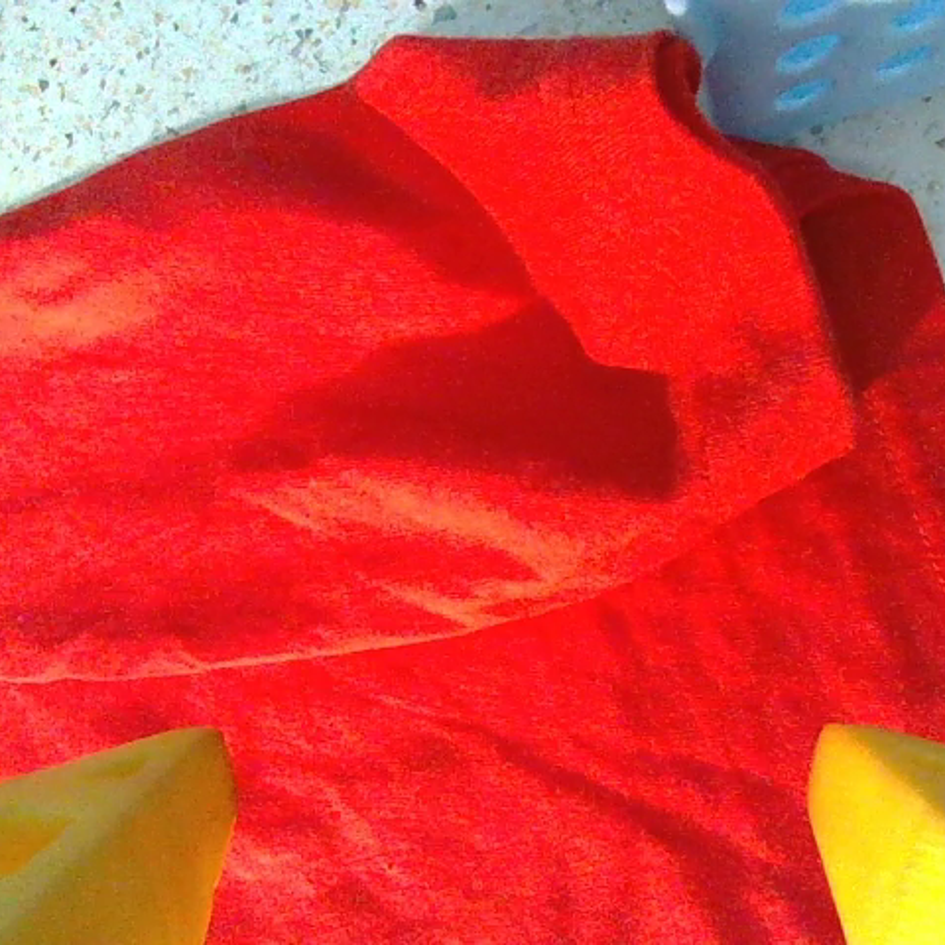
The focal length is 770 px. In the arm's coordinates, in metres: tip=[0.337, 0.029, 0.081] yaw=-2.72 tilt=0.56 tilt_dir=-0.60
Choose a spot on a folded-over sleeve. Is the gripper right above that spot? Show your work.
Folded-over sleeve: pixel (625, 256)
Spot straight below the gripper: (622, 653)
Offset right in the image ≈ 0.009 m
Offset up in the image ≈ 0.068 m
Image right, in the arm's axes = (cos(yaw), sin(yaw)) = (cos(-2.72), sin(-2.72)) = (-0.912, -0.409)
Image up, in the arm's axes = (-sin(yaw), cos(yaw)) = (0.409, -0.912)
Move = offset right · image right + offset up · image up = 0.009 · (-0.912, -0.409) + 0.068 · (0.409, -0.912) = (0.020, -0.066) m
Target = tip + move = (0.337, 0.029) + (0.020, -0.066) = (0.357, -0.037) m
Distance to move = √(0.020² + (-0.066)²) = 0.069 m
Lined up (within 0.02 m)? 0.069 ≥ 0.02, so no
